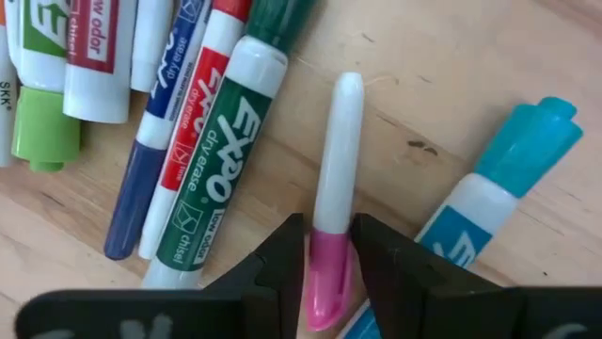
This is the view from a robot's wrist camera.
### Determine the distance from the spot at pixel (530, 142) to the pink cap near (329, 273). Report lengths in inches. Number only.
2.8

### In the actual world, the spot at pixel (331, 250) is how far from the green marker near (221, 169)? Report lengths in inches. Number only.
1.7

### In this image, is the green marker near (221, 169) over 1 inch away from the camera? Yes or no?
yes

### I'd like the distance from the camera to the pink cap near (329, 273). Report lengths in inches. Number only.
4.0

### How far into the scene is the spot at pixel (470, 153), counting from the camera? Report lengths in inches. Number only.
4.0

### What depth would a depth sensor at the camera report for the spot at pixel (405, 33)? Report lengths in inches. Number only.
3.8

